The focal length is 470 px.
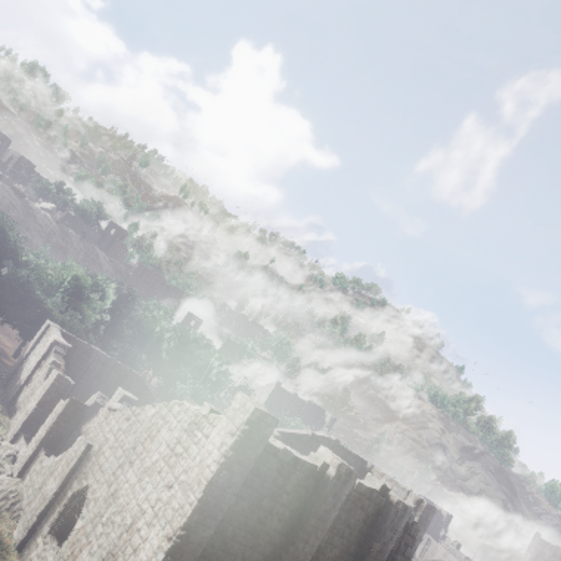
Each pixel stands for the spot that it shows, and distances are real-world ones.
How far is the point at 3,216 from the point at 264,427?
40421mm

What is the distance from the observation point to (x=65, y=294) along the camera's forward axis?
50117 millimetres

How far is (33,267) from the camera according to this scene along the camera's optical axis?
156 feet

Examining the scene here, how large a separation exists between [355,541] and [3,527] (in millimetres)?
17156

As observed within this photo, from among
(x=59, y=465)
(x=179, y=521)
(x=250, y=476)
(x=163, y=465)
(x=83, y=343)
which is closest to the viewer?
(x=179, y=521)

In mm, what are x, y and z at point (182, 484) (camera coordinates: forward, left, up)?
(16739, 3611, -7293)

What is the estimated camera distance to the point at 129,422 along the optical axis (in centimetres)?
2200

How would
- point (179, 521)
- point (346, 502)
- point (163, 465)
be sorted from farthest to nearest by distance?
point (346, 502) → point (163, 465) → point (179, 521)

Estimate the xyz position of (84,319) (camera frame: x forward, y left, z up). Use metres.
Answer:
(46.59, 20.34, -4.06)

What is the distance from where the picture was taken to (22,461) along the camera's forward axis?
26.8 meters

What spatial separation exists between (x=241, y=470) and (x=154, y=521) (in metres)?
4.01

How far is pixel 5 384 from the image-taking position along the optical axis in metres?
38.2

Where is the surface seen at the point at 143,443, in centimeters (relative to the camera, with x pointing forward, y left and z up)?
(2032, 610, -716)

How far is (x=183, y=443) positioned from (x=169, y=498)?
2003 millimetres

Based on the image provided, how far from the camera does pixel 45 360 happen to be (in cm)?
3507

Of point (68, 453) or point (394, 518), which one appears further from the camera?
point (68, 453)

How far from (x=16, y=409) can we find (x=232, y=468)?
985 inches

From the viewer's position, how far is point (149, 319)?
71156mm

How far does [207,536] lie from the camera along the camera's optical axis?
53.4ft

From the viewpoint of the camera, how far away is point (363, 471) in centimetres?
3480

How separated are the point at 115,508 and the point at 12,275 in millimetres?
33470

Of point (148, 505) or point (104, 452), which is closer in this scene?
point (148, 505)
